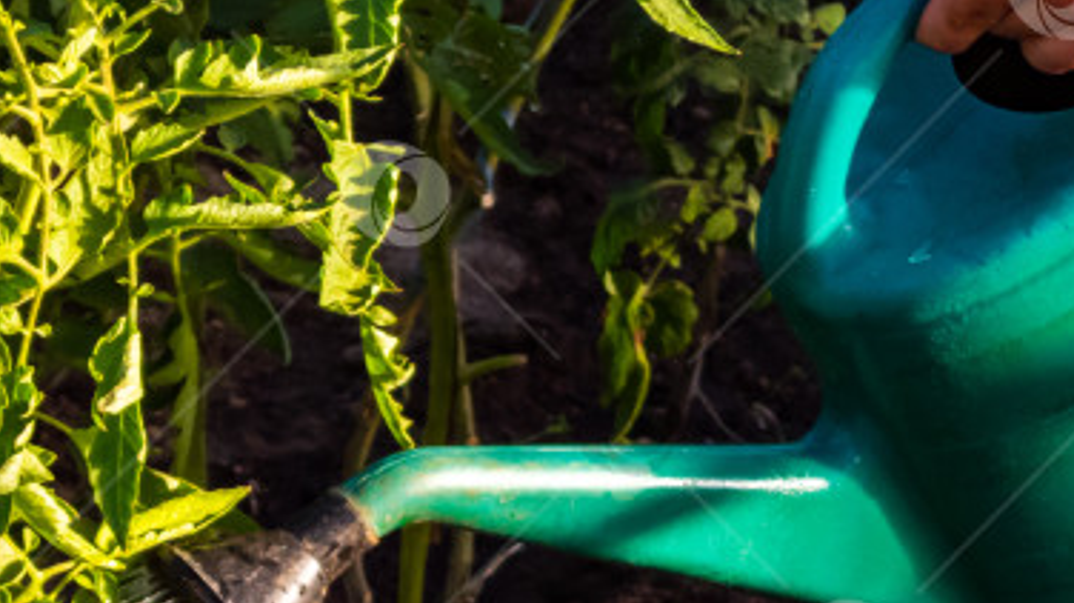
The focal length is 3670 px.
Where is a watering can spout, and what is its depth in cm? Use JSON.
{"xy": [601, 518], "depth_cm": 150.7}
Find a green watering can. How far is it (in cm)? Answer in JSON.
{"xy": [1004, 347], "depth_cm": 152.6}
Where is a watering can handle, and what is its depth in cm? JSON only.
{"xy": [898, 12], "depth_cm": 150.7}
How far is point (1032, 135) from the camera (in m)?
1.532
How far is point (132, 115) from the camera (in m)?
1.384
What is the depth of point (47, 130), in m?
1.367
